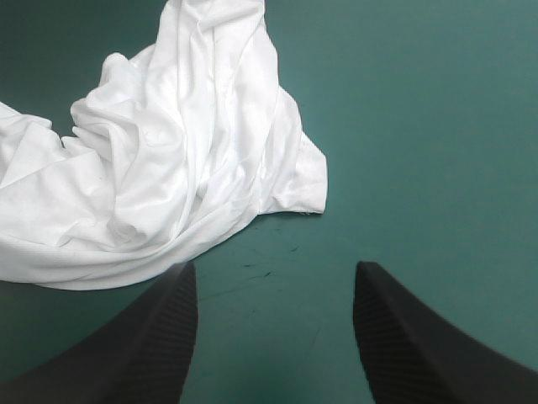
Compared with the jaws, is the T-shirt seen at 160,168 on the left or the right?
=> From what I can see, left.
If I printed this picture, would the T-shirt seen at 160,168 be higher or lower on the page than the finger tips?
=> In the picture, the T-shirt seen at 160,168 appears higher than the finger tips.
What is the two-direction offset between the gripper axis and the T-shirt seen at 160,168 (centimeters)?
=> Move the gripper 9.4 centimeters to the left and 4.1 centimeters down.
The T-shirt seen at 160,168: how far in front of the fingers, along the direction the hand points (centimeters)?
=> Approx. 23.3 centimeters.
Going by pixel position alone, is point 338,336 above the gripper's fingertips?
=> No.
